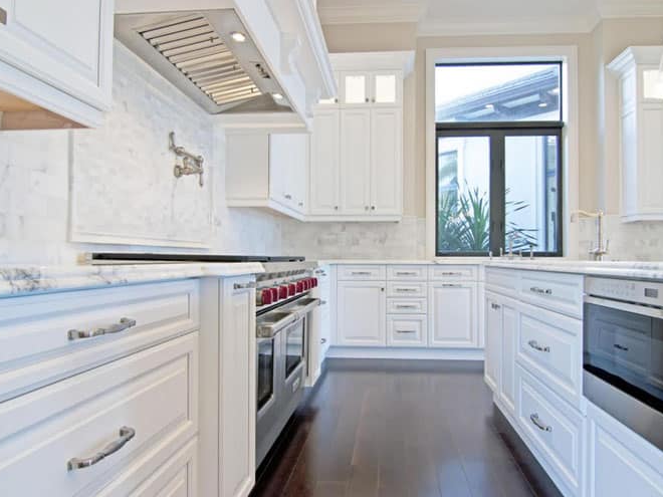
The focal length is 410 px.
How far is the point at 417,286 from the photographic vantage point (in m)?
3.70

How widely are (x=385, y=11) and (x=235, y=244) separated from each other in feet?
9.46

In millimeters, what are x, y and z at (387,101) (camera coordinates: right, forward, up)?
(553, 3996, 1428)

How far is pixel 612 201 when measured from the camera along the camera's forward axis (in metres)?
3.82

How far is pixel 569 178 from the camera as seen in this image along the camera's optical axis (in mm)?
4118

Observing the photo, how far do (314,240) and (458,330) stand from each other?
1.72 meters

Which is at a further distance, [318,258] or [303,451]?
[318,258]

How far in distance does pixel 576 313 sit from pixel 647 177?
3112mm

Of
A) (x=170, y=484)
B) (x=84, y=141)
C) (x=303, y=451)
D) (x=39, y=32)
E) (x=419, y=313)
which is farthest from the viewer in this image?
(x=419, y=313)

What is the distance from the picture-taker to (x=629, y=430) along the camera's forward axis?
1036 millimetres

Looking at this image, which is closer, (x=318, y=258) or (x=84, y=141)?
(x=84, y=141)

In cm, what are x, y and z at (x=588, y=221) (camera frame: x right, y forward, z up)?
(263, 402, 28)

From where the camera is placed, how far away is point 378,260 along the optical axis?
386 centimetres

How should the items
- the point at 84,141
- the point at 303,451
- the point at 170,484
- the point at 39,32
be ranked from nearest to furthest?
1. the point at 39,32
2. the point at 170,484
3. the point at 84,141
4. the point at 303,451

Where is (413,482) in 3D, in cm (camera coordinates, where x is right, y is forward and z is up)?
(34, 168, -97)

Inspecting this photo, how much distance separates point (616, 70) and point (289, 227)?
358cm

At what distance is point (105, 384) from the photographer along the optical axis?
0.87 metres

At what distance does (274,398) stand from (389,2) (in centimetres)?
392

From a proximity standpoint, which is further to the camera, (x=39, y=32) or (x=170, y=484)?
(x=170, y=484)

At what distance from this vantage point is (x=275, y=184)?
312cm

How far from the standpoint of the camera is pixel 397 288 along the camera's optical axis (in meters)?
3.72

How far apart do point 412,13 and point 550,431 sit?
4.02 meters

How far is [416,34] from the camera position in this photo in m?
4.28
